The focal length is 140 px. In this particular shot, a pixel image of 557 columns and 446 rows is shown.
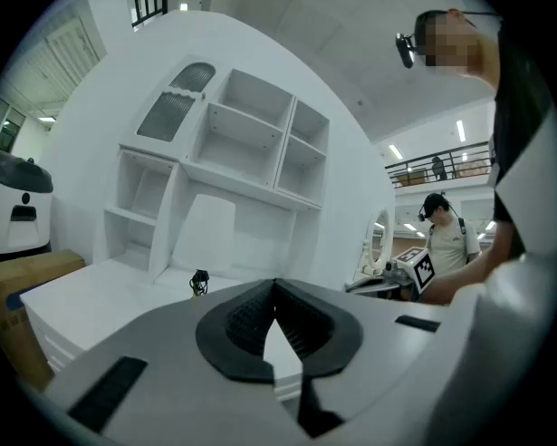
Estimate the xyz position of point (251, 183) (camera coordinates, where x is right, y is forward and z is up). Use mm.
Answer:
(-114, 554, 166)

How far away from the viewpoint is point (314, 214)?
767 mm

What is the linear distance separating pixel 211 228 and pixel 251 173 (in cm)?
58.2

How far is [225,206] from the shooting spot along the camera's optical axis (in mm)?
326

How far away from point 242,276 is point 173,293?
0.42 metres

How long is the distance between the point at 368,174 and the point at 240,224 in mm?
1494

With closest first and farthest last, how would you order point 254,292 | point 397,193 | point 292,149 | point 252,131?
point 254,292, point 252,131, point 292,149, point 397,193

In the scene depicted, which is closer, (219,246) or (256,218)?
(219,246)

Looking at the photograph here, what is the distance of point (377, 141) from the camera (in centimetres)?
351.4

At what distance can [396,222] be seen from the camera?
3.81 meters

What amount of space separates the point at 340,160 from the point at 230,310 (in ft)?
4.42

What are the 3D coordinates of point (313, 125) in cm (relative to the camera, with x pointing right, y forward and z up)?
(25.6, 83.2, 69.4)

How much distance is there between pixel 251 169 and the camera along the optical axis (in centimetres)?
79.5

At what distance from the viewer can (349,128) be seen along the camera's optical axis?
4.015 feet

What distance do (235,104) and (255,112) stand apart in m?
0.15

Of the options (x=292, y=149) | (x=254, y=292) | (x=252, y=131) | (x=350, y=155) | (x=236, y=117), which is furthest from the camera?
(x=350, y=155)

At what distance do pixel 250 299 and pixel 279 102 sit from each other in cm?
102.2

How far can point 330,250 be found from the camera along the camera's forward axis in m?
1.07

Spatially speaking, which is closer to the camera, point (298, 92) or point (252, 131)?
point (252, 131)

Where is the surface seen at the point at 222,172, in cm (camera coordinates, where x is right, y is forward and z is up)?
(-22.5, 50.3, 20.1)

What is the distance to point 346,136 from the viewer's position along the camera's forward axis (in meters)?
1.18

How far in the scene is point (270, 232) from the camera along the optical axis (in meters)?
0.87

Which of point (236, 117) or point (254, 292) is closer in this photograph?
point (254, 292)
